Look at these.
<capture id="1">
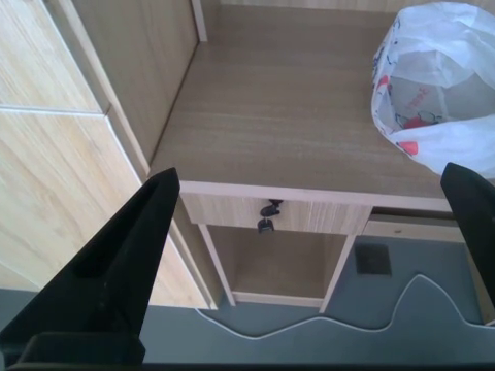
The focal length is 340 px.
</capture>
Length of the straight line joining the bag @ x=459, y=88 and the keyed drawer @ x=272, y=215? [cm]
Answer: 38.3 centimetres
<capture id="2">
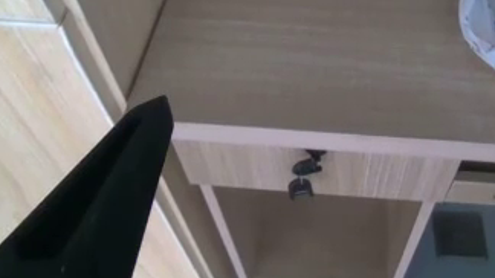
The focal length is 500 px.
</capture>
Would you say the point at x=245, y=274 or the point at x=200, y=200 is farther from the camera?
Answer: the point at x=245, y=274
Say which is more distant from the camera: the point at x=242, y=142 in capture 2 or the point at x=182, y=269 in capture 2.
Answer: the point at x=182, y=269 in capture 2
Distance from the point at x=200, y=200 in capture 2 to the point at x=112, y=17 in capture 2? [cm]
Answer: 35.1 centimetres
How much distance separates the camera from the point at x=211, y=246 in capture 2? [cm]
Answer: 83.2 centimetres
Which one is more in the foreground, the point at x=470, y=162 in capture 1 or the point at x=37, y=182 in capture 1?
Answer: the point at x=470, y=162 in capture 1
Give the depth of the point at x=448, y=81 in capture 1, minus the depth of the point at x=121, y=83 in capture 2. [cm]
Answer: 7.9 centimetres
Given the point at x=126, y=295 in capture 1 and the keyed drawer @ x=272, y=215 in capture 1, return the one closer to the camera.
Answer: the point at x=126, y=295 in capture 1
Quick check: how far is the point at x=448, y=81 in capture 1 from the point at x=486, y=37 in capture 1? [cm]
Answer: 8.4 centimetres
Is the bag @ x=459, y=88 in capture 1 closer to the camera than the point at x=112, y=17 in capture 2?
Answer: no
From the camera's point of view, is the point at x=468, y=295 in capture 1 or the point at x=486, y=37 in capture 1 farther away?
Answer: the point at x=468, y=295 in capture 1
